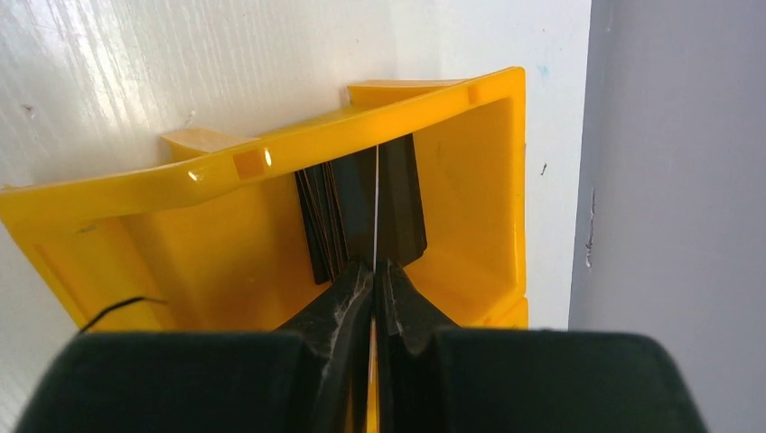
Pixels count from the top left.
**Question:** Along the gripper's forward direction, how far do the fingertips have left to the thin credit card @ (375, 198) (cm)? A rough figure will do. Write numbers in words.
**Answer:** six centimetres

